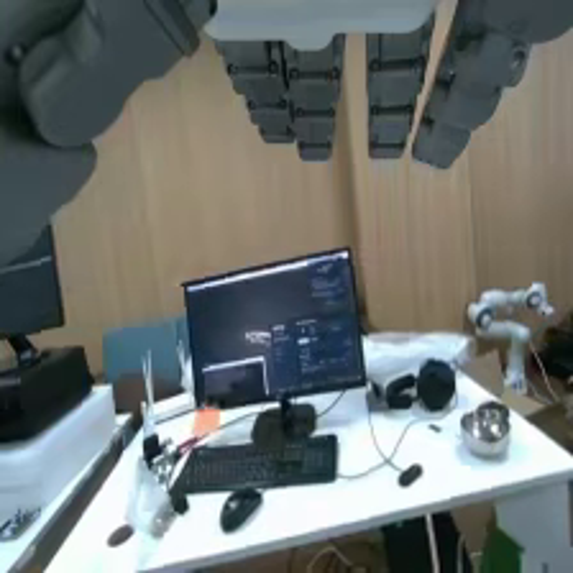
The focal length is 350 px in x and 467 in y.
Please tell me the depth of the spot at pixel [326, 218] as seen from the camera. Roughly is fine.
About 9 feet.
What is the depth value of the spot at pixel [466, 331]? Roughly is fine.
About 9 feet.
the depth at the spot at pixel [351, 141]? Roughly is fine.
About 8 feet.
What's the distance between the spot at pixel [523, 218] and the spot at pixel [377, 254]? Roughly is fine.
About 4 feet.
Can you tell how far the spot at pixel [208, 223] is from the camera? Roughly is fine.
About 9 feet.
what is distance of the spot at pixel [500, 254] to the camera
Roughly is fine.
About 10 feet.
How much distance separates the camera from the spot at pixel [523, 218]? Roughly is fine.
About 9 feet.
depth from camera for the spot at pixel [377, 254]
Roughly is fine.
About 8 feet.
